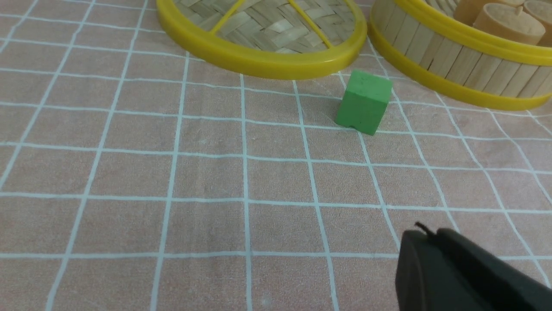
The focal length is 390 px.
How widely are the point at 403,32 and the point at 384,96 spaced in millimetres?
120

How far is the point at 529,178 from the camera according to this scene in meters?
0.320

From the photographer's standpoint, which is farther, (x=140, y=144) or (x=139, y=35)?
(x=139, y=35)

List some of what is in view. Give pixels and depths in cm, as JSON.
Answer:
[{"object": "lid", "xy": [262, 60], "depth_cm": 33.8}, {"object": "green cube", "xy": [365, 103], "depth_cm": 30.3}, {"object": "basket", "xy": [457, 65], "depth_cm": 36.3}]

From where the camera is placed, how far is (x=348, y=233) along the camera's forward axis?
0.248 metres

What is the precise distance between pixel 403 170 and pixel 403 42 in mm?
156

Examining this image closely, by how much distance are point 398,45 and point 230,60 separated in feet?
0.571

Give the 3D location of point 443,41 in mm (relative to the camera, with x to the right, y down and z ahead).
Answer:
(151, -109, 358)

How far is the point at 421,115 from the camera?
0.355m

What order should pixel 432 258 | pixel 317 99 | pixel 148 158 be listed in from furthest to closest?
pixel 317 99
pixel 148 158
pixel 432 258

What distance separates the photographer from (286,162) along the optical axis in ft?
0.921

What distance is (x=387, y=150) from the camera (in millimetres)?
312

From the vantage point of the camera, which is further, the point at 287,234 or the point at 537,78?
the point at 537,78

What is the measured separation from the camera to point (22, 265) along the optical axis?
0.638 feet

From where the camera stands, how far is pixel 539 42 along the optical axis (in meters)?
0.375

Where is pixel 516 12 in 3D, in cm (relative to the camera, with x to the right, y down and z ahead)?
(23.1, -14.3, 37.8)

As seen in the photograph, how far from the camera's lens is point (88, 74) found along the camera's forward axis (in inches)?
12.00

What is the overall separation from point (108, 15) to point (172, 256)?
0.869ft
